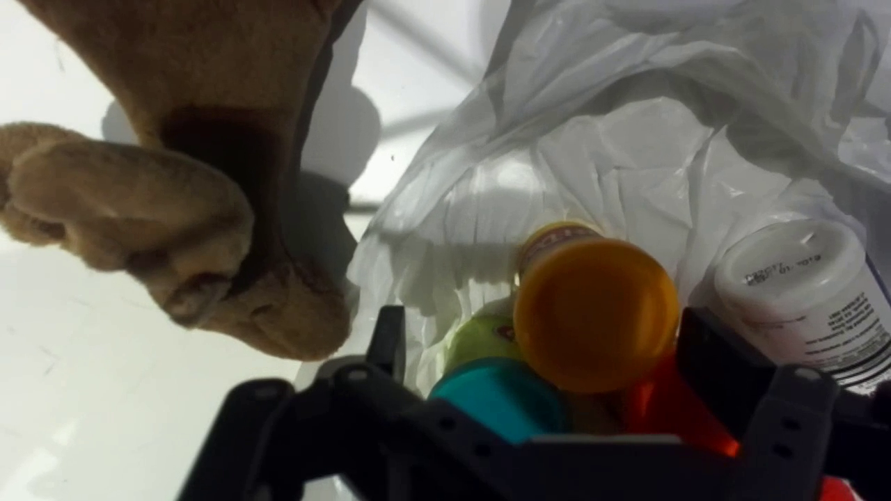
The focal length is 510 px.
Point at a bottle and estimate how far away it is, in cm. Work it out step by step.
Pixel: (595, 308)
Edges: (516, 302), (679, 316)
Size in pixels = √((679 - 516)² + (316 - 302)²) = 164 px
True size ≈ 4.8 cm
Distance = focal length · true size / size in pixels = 510 · 4.8 / 164 = 14.9 cm
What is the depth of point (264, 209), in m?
0.162
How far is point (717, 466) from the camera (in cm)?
8.8
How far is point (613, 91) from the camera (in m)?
0.185
